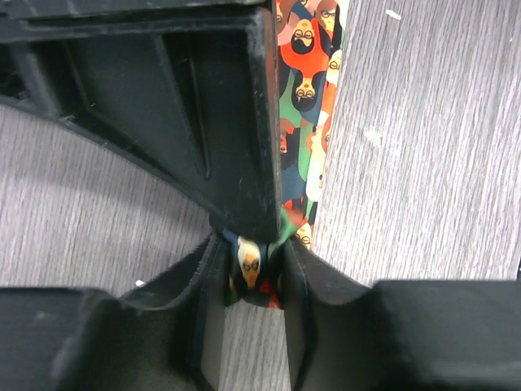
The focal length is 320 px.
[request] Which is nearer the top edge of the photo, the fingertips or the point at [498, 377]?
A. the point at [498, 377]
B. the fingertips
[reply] B. the fingertips
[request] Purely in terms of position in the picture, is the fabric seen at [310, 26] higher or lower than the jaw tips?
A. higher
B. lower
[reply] A. higher
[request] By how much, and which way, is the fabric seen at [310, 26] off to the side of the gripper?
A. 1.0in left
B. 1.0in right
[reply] B. 1.0in right
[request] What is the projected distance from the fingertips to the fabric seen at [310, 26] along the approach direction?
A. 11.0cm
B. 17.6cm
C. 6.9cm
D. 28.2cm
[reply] C. 6.9cm
